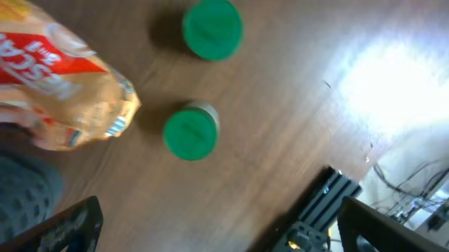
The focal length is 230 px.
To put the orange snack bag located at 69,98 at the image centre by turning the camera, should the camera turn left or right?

Left

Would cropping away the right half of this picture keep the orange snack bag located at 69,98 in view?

Yes

